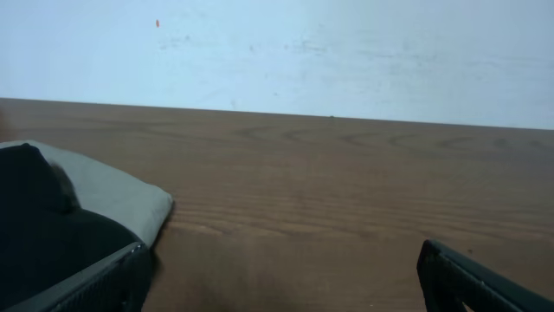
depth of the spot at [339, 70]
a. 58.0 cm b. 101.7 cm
a.
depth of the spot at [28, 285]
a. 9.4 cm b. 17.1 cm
b.
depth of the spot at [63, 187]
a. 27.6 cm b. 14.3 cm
a.
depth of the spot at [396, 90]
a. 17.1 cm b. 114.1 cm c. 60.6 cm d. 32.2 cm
c.
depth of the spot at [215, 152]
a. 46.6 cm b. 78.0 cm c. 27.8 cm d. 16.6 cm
a.
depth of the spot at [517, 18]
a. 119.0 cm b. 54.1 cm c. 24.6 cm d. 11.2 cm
b.
